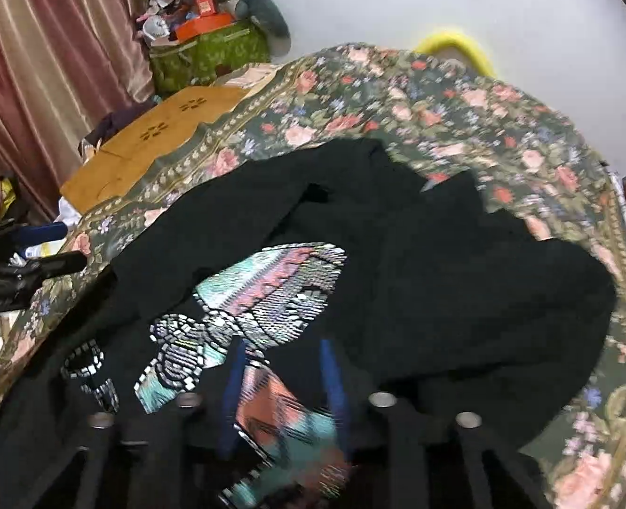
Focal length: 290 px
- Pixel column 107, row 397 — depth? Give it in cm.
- Around 12.5 cm
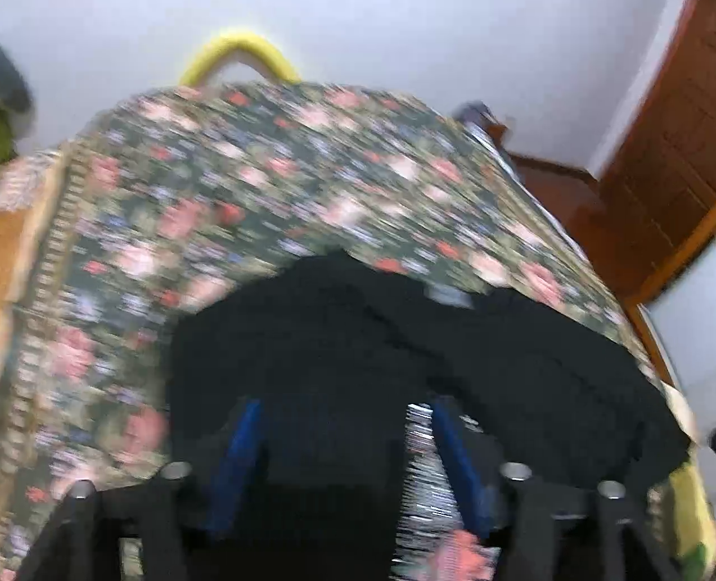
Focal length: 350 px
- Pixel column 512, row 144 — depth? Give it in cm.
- Around 165.3 cm
